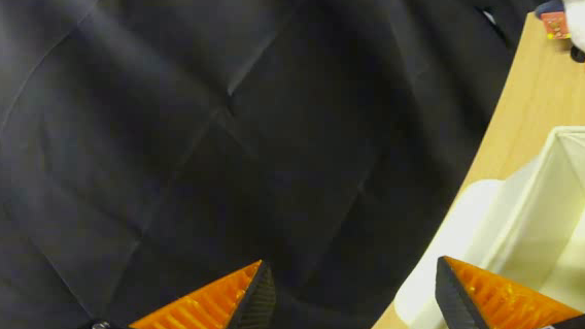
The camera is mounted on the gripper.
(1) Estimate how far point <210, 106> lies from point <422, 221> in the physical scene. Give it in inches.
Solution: 23.7 in
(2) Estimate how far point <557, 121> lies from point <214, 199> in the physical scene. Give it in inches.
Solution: 24.0 in
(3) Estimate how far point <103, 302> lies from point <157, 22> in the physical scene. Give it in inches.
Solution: 26.3 in
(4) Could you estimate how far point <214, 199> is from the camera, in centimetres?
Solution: 64.7 cm
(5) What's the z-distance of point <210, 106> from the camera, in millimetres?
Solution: 629 mm
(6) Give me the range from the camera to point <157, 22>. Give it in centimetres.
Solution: 57.7 cm
